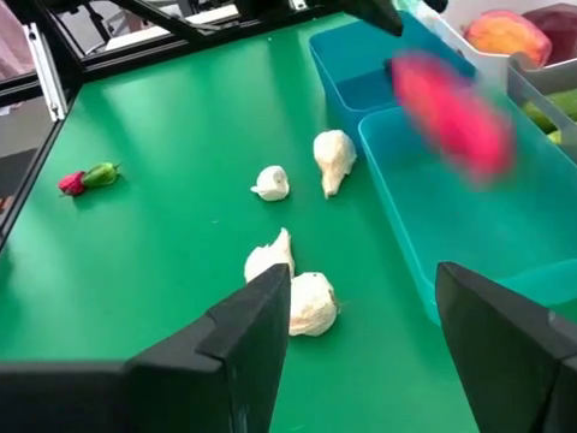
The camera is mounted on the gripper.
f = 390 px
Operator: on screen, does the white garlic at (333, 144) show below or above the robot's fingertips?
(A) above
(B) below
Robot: (A) above
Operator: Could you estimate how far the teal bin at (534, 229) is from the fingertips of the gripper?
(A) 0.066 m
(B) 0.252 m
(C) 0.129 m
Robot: (B) 0.252 m
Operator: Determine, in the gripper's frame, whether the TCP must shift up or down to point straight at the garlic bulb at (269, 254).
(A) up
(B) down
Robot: (B) down
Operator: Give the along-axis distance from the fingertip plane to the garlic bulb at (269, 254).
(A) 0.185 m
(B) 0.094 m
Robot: (A) 0.185 m
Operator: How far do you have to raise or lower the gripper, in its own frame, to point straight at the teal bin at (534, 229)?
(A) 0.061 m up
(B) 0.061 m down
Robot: (B) 0.061 m down
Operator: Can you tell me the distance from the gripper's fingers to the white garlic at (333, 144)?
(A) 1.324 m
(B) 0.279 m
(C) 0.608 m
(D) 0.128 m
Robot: (B) 0.279 m
